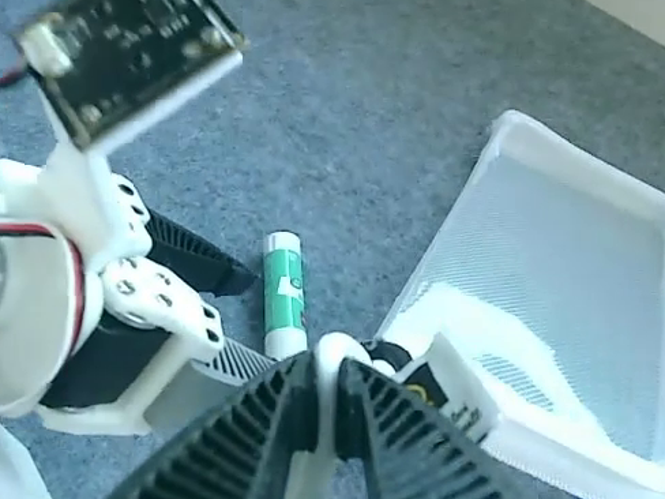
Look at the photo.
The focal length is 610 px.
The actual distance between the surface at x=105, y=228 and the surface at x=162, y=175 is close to 243 mm.
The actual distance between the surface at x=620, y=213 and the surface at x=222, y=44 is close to 306 mm.
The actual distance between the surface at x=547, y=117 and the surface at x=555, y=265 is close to 129 mm.
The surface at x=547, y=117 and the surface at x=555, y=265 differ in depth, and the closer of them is the surface at x=555, y=265.
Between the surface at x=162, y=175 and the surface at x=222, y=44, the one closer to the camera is the surface at x=222, y=44.
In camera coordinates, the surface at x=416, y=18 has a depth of 493 mm.
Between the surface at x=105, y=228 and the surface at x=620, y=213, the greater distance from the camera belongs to the surface at x=620, y=213.
